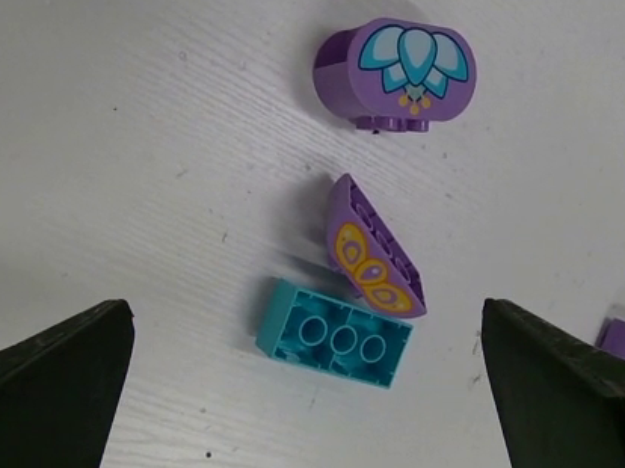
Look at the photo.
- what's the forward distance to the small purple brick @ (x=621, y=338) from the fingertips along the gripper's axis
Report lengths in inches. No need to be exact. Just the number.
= 4
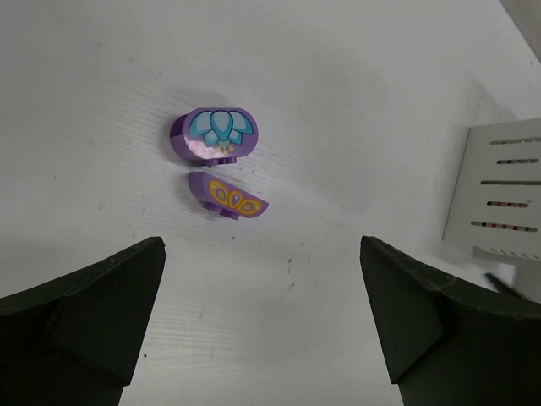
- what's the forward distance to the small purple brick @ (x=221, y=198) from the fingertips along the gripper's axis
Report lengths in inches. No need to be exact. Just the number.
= 3
